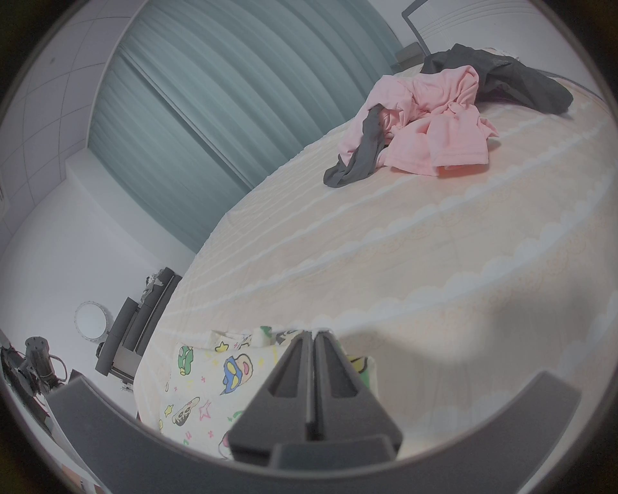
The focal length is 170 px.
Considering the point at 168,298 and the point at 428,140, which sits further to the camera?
the point at 168,298

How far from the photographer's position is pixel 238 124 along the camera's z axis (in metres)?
1.129

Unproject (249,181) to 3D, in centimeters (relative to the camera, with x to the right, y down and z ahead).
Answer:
(-55.8, -63.0, 147.8)

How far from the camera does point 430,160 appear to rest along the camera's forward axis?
155mm

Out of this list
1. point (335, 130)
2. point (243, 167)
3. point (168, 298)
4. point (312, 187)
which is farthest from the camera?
point (168, 298)

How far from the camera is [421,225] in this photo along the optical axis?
0.439 ft

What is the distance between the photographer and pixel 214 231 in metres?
1.168

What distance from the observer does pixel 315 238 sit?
229 mm

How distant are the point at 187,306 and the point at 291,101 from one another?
1423mm

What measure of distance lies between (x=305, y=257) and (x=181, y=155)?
1.904m

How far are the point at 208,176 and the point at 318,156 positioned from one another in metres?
1.418

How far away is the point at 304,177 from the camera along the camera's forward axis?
0.481m

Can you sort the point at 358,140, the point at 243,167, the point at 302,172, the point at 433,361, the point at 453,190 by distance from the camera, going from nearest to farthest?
the point at 433,361 → the point at 453,190 → the point at 358,140 → the point at 302,172 → the point at 243,167

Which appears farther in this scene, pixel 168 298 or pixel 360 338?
pixel 168 298

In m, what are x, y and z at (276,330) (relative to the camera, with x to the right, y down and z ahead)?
(-0.034, 0.088, 0.165)

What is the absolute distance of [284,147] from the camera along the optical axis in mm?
1259

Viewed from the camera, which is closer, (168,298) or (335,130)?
(335,130)

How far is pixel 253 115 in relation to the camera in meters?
1.077

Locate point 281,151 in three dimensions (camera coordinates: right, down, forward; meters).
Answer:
(-0.228, -0.808, 1.283)

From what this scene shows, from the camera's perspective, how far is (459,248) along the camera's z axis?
9.9 centimetres

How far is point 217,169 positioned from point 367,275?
1745mm

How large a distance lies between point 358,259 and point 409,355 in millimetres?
95

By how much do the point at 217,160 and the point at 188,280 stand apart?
3.947ft
